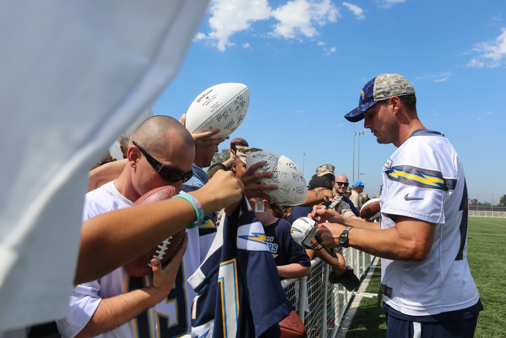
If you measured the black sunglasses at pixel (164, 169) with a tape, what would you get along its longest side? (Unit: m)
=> 0.19
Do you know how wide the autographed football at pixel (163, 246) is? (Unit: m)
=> 0.15
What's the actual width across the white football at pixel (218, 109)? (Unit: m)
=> 0.18
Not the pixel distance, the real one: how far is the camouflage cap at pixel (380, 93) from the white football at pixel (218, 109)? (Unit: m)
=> 0.58
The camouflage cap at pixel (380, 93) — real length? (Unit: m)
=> 0.26
